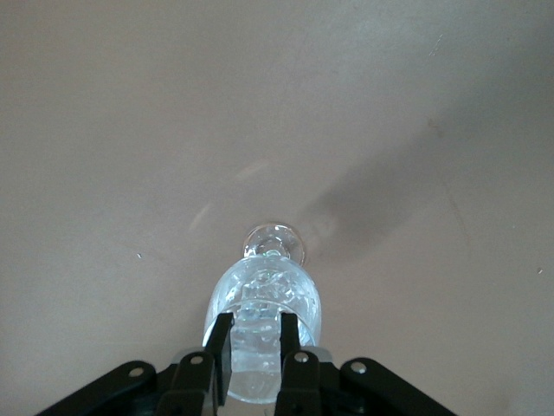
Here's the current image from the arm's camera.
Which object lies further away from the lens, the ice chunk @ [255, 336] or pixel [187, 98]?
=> pixel [187, 98]
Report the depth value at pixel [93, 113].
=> ~35.8cm
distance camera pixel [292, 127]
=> ~35.5cm
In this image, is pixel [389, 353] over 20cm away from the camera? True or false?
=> true
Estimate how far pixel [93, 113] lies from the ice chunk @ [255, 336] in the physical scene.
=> ~32.0cm
